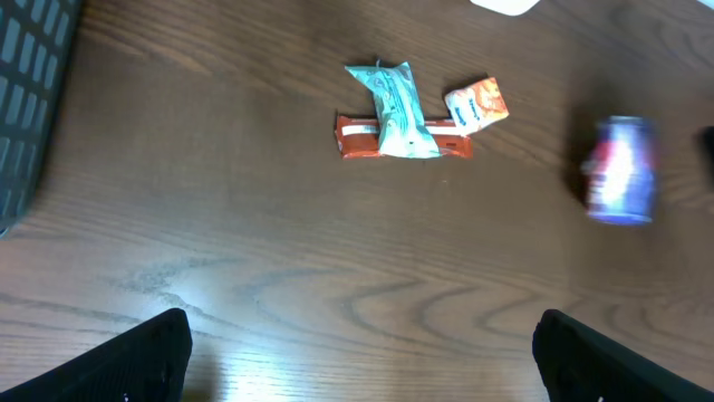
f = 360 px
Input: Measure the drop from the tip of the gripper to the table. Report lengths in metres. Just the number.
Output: 0.313
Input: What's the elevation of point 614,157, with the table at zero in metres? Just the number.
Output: 0.068
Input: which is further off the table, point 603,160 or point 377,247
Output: point 603,160
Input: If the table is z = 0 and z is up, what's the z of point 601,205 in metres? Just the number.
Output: 0.046
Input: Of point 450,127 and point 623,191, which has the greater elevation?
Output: point 623,191
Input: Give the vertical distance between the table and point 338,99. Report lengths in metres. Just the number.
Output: 0.000
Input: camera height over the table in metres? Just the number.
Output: 0.403
